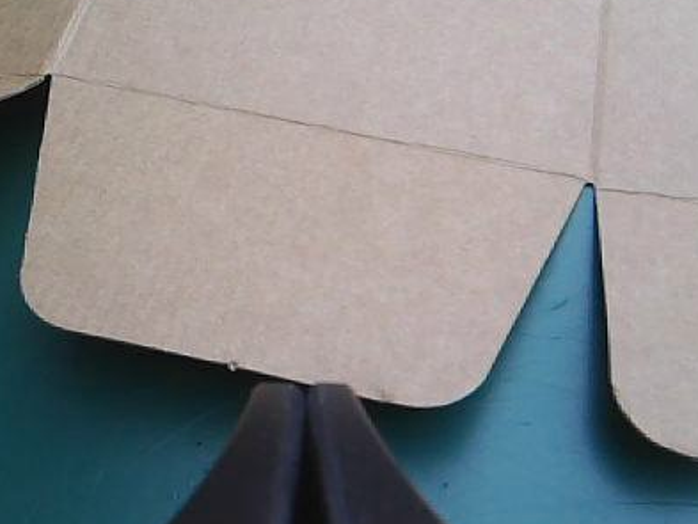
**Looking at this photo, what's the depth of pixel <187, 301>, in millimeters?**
Looks like 271 mm.

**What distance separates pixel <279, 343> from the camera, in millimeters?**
The camera is 263 mm from pixel <279, 343>.

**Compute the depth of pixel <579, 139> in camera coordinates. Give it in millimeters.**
I'd say 297 mm.

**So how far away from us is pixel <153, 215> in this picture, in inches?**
Roughly 11.4 in.

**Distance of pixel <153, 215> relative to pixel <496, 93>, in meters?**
0.126 m or so.

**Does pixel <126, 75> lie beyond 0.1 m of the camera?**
Yes

